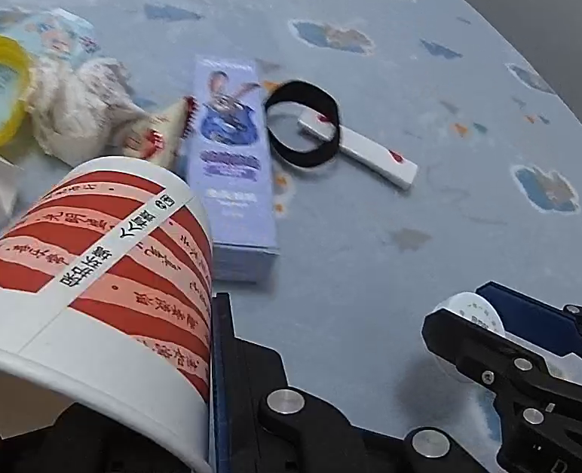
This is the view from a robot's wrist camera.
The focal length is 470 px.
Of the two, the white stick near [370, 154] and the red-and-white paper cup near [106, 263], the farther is the white stick.
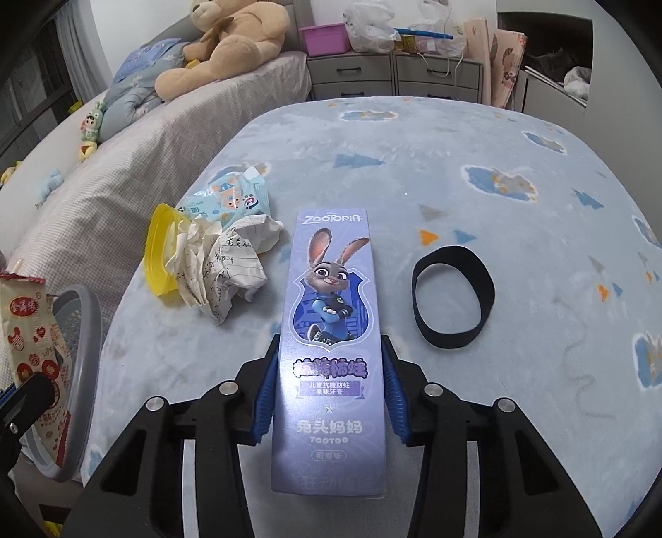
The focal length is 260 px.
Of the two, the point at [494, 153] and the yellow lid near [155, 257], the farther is the point at [494, 153].
